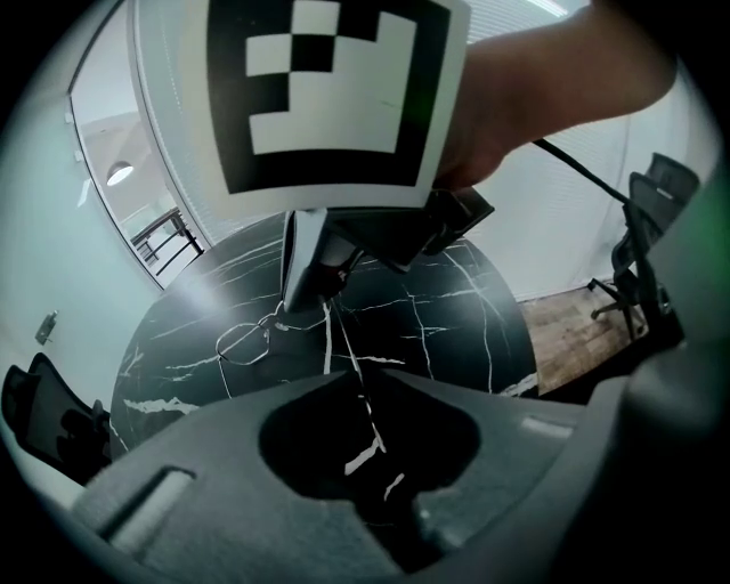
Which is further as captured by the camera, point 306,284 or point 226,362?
point 226,362

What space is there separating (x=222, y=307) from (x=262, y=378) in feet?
0.546

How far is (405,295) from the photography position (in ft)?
0.637

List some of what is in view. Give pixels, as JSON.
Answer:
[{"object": "glasses", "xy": [246, 339]}]

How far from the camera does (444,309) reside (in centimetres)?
17.2

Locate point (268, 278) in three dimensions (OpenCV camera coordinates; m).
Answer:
(-0.160, -0.015, 0.266)

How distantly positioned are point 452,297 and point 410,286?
5.0 centimetres

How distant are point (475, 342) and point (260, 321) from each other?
0.806ft

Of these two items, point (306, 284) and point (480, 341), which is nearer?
point (306, 284)

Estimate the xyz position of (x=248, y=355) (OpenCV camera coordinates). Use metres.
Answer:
(-0.133, 0.078, 0.168)

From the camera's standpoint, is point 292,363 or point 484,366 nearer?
point 484,366

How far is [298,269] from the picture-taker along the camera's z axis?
0.113 metres

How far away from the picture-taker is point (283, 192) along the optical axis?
0.046 meters

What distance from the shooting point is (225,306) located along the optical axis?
0.773 ft

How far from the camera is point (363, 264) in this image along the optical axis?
0.248m

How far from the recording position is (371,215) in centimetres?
6.3

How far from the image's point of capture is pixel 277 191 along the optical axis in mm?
45

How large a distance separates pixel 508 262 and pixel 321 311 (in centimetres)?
96.9
